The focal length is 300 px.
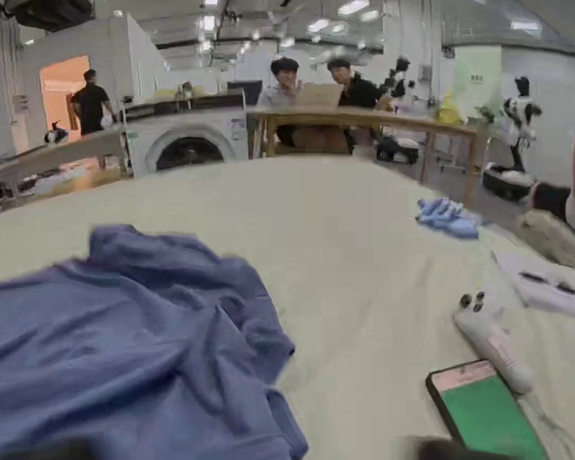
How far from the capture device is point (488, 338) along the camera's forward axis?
234 mm

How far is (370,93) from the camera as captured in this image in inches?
94.65

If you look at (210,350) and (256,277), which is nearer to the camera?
(210,350)

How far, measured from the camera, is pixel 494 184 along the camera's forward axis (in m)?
3.08

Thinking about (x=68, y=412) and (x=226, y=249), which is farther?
(x=226, y=249)

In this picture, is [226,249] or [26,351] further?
[226,249]

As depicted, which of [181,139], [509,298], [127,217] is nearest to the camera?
[509,298]

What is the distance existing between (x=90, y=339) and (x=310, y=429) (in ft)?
0.72

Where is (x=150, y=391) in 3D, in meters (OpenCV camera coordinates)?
(-0.105, 0.120, 0.189)

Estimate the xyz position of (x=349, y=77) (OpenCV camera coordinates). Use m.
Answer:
(0.547, -1.337, 2.410)

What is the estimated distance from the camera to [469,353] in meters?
0.25

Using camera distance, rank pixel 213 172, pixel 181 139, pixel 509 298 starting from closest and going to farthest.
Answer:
pixel 509 298, pixel 213 172, pixel 181 139

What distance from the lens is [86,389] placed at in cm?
17.2

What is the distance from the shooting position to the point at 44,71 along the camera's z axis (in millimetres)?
4278

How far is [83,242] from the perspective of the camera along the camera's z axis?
47.2 centimetres

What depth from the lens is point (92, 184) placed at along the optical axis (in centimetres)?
154.2

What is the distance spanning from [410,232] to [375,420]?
1.262 ft

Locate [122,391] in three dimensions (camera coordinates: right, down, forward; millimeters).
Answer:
(-122, 114, 175)

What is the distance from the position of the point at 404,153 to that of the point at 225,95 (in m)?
3.33

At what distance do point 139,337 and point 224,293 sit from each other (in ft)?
0.32

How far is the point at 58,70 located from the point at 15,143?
1.73 meters

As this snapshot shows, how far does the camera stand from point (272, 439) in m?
0.14

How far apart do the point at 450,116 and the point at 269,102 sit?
4.429 feet
